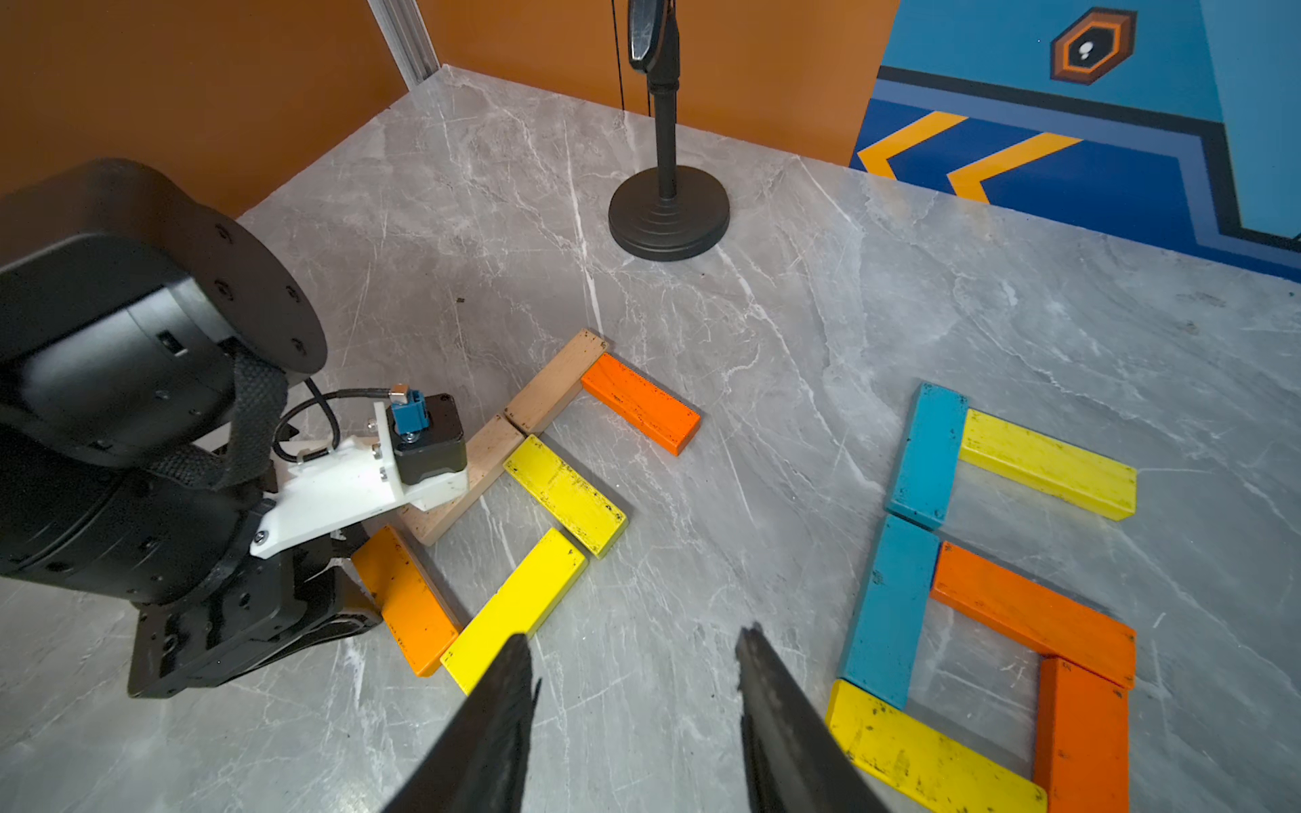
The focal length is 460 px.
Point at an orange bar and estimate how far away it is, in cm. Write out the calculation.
Position in the image: (641, 410)
Endpoints: (592, 365), (693, 437)
Apparent span = √((693 - 592)² + (437 - 365)²) = 124 px
True span ≈ 9.2 cm
Depth = focal length · true span / apparent span = 460 · 9.2 / 124 = 34.1 cm
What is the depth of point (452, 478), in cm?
23.7
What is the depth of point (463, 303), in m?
0.413
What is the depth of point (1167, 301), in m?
0.343
